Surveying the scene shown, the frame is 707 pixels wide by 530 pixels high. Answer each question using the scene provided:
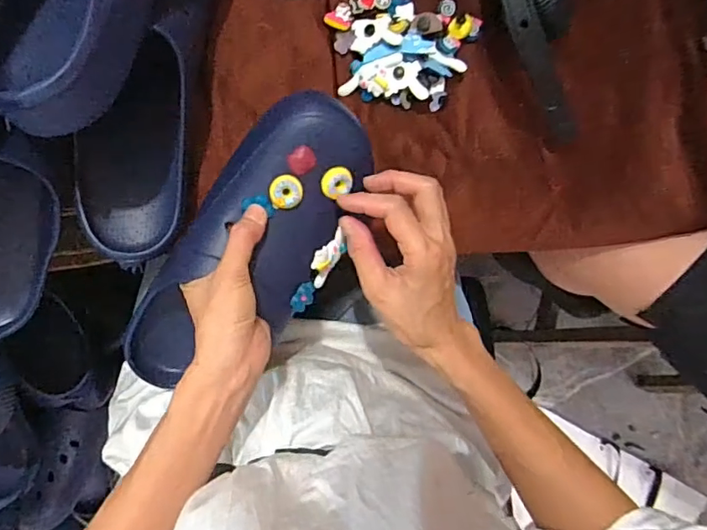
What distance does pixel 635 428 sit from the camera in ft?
4.246

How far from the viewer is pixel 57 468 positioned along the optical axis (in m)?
0.699

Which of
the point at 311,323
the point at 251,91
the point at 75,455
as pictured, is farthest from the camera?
the point at 75,455

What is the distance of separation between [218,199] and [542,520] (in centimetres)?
34.1

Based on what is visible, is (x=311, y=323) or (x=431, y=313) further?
(x=311, y=323)

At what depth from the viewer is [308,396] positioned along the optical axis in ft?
1.556

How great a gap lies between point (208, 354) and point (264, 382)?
136 mm

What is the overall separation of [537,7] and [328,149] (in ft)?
0.740

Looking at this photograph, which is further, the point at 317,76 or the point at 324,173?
the point at 317,76

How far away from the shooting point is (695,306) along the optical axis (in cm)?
64.8

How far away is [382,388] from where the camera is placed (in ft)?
1.777

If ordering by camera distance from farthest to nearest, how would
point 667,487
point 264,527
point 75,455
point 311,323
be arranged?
point 667,487, point 75,455, point 311,323, point 264,527

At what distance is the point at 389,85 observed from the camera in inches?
19.06

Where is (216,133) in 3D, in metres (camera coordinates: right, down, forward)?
(-0.126, -0.121, 0.465)

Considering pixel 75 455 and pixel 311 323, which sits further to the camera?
pixel 75 455

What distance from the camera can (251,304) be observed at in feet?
1.198

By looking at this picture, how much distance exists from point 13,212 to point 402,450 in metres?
0.348

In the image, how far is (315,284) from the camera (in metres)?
0.439

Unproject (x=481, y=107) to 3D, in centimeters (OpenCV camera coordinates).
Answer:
(12.3, -15.5, 52.5)

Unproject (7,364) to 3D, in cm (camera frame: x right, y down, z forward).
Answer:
(-38.9, 11.2, 56.4)

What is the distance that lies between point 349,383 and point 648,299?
32.7 cm

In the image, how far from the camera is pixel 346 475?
14.03 inches
